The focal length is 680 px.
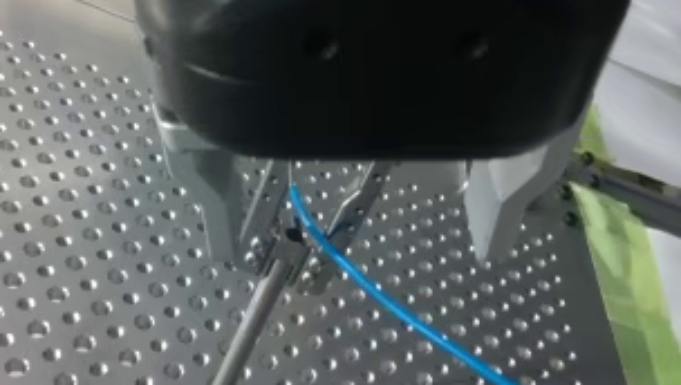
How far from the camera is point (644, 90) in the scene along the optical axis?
28.39 inches

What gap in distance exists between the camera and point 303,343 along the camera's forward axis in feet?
1.087

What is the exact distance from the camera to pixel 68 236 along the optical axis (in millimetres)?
326

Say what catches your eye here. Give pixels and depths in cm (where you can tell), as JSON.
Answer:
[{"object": "blue cable", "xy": [428, 336]}, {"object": "upright post", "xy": [229, 377], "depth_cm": 25.2}]

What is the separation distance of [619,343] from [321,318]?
0.637 feet

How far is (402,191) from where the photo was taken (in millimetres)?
449

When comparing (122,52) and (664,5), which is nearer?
(122,52)

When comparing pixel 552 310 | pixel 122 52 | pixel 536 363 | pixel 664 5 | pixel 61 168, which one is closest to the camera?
pixel 61 168

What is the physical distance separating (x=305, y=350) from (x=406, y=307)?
2.78 inches

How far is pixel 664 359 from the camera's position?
424 mm

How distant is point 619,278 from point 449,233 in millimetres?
125

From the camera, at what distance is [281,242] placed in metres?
0.205

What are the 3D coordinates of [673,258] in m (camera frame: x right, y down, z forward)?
(0.236, 0.047, 0.497)

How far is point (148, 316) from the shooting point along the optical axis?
31.1 centimetres

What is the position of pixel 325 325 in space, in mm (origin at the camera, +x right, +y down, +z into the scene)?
(-7, 68, 345)

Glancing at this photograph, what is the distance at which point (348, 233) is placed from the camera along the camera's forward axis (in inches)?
7.86

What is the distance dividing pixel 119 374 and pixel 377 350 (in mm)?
129

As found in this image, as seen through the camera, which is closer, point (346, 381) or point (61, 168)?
point (346, 381)
